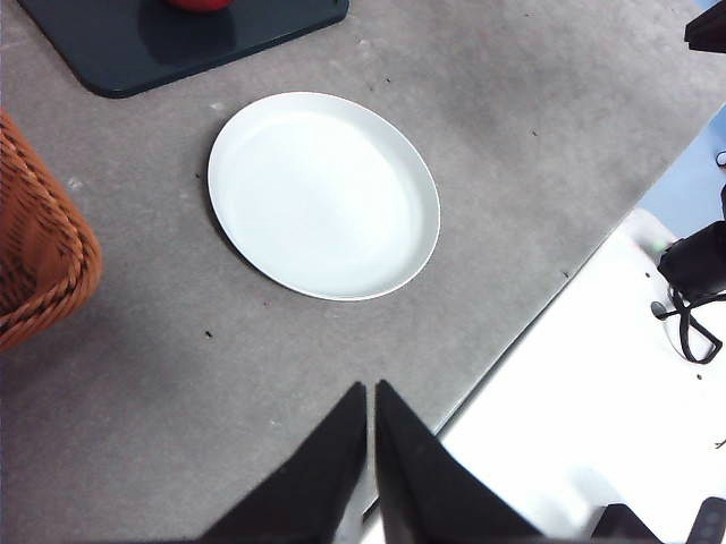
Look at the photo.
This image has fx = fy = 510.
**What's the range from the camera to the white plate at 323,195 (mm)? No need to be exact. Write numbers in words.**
four hundred sixteen millimetres

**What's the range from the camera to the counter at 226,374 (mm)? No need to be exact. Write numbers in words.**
three hundred thirty-six millimetres

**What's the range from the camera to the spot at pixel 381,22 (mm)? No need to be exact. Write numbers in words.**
five hundred thirty-three millimetres

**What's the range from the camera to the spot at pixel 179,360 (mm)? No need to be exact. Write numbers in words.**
three hundred thirty millimetres

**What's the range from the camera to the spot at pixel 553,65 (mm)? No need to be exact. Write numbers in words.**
six hundred thirteen millimetres

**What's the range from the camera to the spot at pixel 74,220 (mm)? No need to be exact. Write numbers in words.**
two hundred seventy-six millimetres

